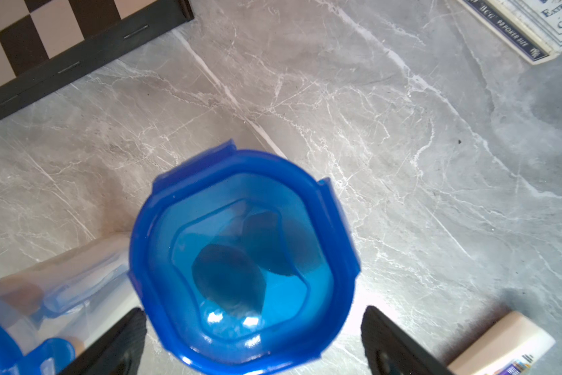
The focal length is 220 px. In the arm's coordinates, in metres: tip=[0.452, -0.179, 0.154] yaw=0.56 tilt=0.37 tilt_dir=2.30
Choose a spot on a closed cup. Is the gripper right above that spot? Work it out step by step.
Closed cup: at (243, 266)
Where the gripper would land: (254, 319)
Offset right in the image ≈ -0.004 m
Offset up in the image ≈ 0.026 m
Image right, in the arm's axes = (cos(yaw), sin(yaw)) = (cos(0.56), sin(0.56)) = (0.847, 0.531)
Image up, in the arm's axes = (-sin(yaw), cos(yaw)) = (-0.531, 0.847)
Move = offset right × image right + offset up × image up = -0.004 × (0.847, 0.531) + 0.026 × (-0.531, 0.847) = (-0.017, 0.020) m
New position = tip + move = (0.452, -0.179) + (-0.017, 0.020) = (0.435, -0.159) m
Distance to move = √((-0.017)² + 0.020²) = 0.026 m
Lined up (within 0.02 m)? 0.026 ≥ 0.02, so no
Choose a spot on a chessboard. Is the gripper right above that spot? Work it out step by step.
Chessboard: at (12, 48)
Where the gripper would land: (254, 319)
Offset right in the image ≈ -0.211 m
Offset up in the image ≈ 0.156 m
Image right, in the arm's axes = (cos(yaw), sin(yaw)) = (cos(0.56), sin(0.56)) = (0.847, 0.531)
Image up, in the arm's axes = (-sin(yaw), cos(yaw)) = (-0.531, 0.847)
Move = offset right × image right + offset up × image up = -0.211 × (0.847, 0.531) + 0.156 × (-0.531, 0.847) = (-0.262, 0.020) m
New position = tip + move = (0.452, -0.179) + (-0.262, 0.020) = (0.190, -0.159) m
Distance to move = √((-0.262)² + 0.020²) = 0.263 m
Lined up (within 0.02 m)? 0.263 ≥ 0.02, so no
